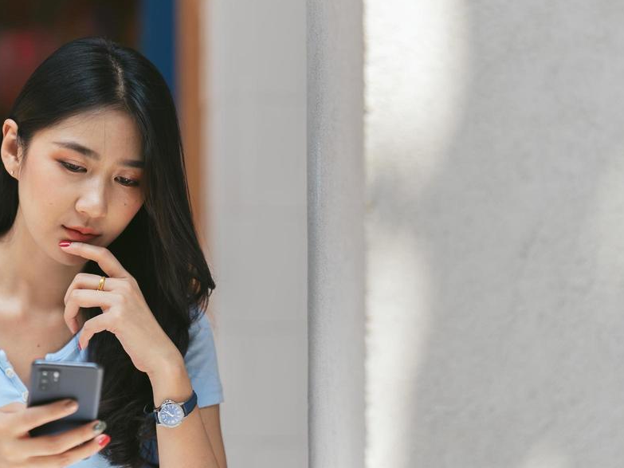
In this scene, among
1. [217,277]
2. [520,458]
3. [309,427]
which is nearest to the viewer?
[520,458]

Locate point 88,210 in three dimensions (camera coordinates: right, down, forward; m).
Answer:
(-0.30, -0.03, 3.44)

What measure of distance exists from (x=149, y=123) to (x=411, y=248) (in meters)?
1.18

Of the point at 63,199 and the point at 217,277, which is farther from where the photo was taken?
the point at 217,277

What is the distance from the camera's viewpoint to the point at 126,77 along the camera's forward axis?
3.59 meters

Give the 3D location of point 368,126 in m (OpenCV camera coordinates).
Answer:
(0.05, -0.10, 2.41)

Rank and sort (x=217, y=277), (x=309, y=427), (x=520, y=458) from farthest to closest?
1. (x=217, y=277)
2. (x=309, y=427)
3. (x=520, y=458)

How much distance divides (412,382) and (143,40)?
11.8 feet

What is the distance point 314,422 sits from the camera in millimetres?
3186

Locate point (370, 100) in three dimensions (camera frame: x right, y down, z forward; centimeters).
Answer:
(5, -13, 241)

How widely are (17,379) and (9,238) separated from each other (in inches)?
14.2

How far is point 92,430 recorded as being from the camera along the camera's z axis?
2.74 meters

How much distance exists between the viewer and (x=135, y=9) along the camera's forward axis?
19.8ft

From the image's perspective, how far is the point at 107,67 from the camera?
11.8 feet

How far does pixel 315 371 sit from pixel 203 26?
7.94 ft

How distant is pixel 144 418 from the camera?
149 inches

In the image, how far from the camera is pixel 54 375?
2.72 meters

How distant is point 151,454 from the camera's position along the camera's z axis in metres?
3.93

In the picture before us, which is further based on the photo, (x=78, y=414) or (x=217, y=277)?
(x=217, y=277)

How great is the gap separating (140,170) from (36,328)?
1.41 feet

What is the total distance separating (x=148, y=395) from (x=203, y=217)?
5.54 feet

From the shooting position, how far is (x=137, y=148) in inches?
139

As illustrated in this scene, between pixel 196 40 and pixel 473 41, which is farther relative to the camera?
pixel 196 40
